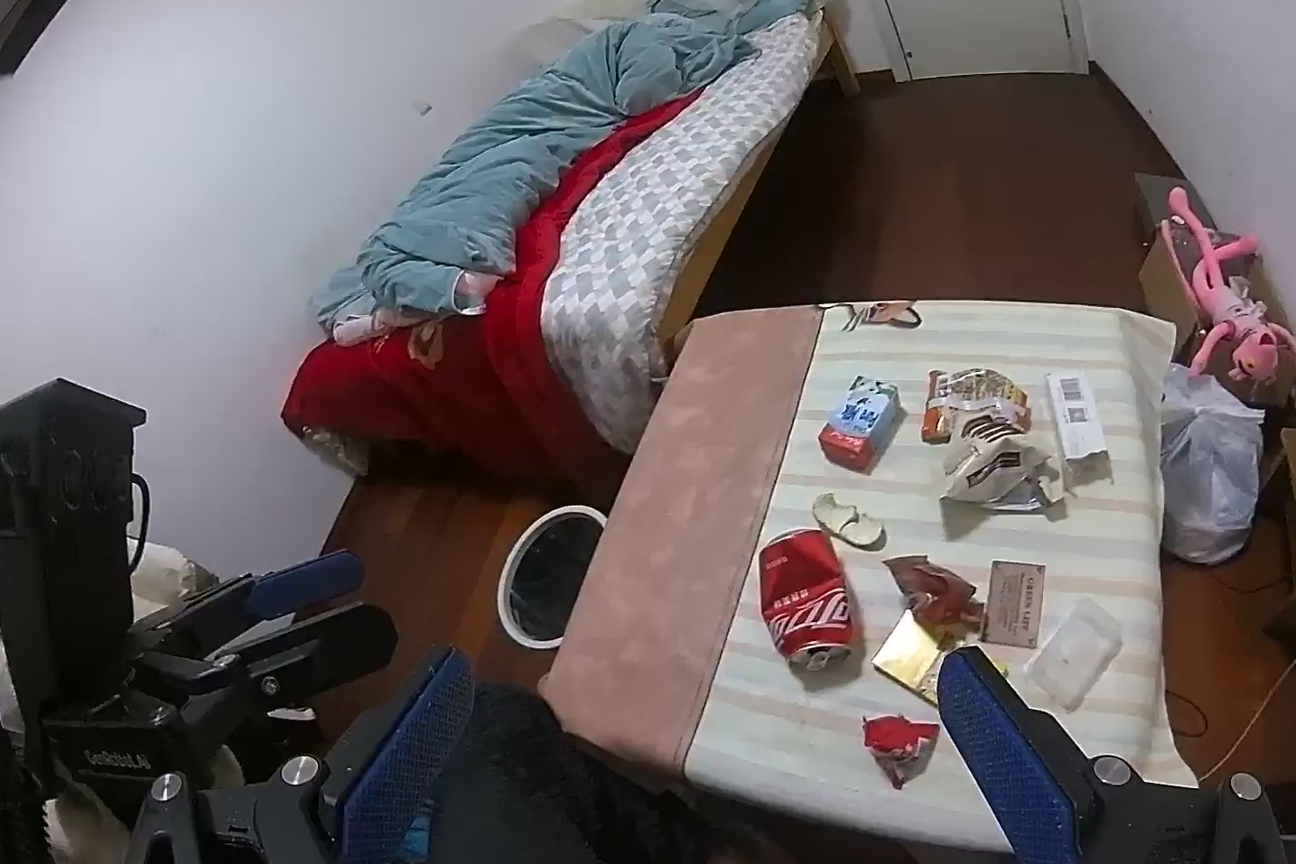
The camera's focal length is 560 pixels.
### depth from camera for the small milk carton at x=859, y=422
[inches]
Estimated at 20.9 inches.

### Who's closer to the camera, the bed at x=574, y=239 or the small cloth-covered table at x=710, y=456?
The small cloth-covered table is the nearer one.

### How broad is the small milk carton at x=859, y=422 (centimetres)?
I'd say 6.4 centimetres.

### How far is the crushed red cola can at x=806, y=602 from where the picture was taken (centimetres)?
Maybe 44.6 centimetres.

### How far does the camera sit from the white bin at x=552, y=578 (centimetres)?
About 99.8 centimetres from the camera.

